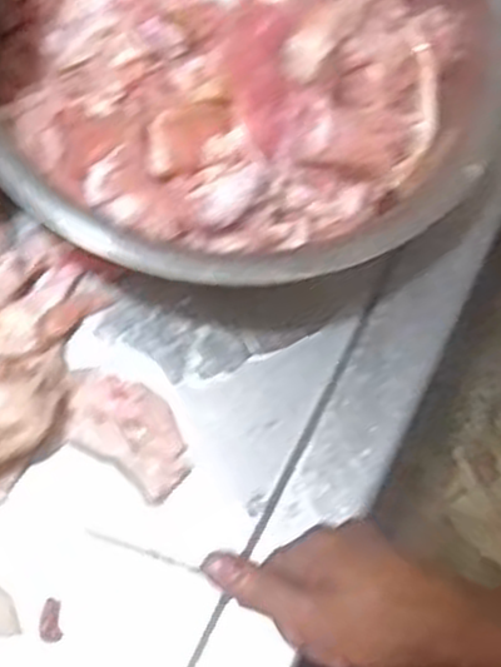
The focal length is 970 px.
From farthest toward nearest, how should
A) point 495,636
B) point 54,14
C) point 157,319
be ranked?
point 157,319 > point 54,14 > point 495,636

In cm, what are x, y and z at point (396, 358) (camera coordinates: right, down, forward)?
(9.0, 1.4, 62.7)

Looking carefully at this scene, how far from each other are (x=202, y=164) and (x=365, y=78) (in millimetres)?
116

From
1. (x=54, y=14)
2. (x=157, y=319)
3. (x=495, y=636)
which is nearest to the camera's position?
(x=495, y=636)

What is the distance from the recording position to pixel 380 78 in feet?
1.927

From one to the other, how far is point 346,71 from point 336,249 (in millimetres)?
116

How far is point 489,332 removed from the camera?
5.119ft

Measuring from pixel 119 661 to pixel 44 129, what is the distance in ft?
1.039

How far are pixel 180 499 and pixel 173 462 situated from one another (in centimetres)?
2.8

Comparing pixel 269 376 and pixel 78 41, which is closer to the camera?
pixel 78 41

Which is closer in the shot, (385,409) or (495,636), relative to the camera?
(495,636)

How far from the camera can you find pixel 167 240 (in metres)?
0.542

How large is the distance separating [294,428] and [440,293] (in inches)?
4.97

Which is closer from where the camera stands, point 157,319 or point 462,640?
point 462,640

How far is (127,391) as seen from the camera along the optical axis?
612 millimetres

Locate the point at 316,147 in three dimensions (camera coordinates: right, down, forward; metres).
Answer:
(0.038, -0.110, 0.569)

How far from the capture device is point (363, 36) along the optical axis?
57.8cm

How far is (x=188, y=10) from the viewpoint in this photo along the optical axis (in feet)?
1.799

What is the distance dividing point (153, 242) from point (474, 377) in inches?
42.56

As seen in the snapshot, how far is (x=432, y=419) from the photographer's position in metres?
1.495

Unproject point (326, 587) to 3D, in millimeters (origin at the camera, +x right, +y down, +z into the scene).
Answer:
(36, 123, 507)

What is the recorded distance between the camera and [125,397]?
606mm

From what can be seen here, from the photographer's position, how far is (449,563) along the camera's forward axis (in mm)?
1474
